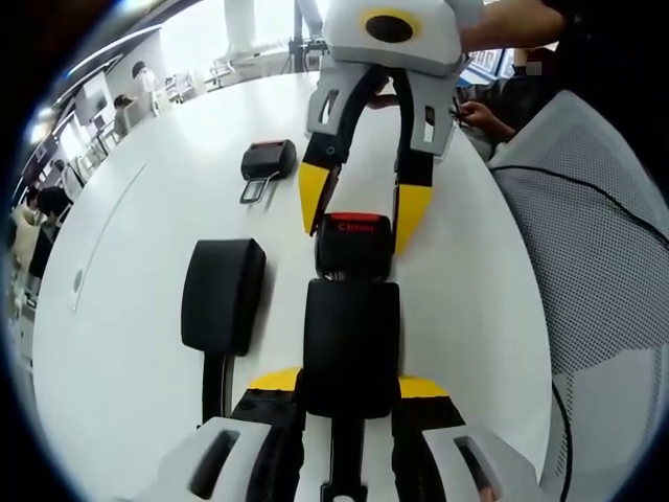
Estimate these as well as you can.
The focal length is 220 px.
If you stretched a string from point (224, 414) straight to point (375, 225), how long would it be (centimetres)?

~15.8 cm

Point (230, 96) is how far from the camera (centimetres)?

~35.2 cm

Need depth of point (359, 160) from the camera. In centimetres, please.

~21.6 cm

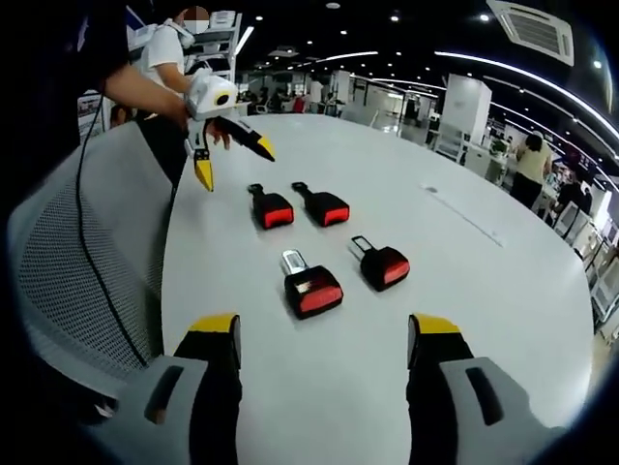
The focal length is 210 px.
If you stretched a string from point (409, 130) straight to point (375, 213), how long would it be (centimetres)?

~504.4 cm

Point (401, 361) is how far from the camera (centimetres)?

~16.3 cm

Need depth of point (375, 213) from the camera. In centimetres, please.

~39.0 cm

